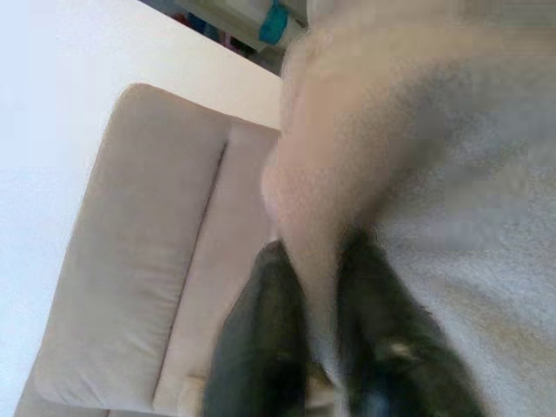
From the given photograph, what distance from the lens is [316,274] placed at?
7.0 cm

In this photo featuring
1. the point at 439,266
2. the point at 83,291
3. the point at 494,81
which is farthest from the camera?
the point at 83,291

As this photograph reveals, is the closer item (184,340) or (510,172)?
(510,172)

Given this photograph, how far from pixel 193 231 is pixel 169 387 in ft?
0.972

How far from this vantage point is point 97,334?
0.627m

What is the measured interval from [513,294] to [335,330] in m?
0.047

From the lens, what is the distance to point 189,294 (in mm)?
680

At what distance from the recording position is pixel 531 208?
0.077 metres

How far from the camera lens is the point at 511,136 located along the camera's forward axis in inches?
2.84

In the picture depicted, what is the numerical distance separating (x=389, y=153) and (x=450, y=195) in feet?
0.068

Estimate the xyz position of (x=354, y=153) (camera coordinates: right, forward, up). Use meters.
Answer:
(0.015, 0.070, 0.012)

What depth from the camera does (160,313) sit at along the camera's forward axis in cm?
66.1

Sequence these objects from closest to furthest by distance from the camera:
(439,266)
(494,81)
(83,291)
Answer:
(494,81)
(439,266)
(83,291)

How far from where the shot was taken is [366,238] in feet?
0.241

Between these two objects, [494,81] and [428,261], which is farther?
[428,261]

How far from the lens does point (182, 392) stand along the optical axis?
25.78 inches

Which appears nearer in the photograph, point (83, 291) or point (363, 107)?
point (363, 107)

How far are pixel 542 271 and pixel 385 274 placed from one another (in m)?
0.041

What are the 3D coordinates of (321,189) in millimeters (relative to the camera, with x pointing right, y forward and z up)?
(9, 70, 5)

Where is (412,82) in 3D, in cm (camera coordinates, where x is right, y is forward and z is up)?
(2.6, 6.7, 2.5)

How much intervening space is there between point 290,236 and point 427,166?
0.035 m

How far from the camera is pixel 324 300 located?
0.229 ft

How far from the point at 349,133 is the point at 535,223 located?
0.048 metres
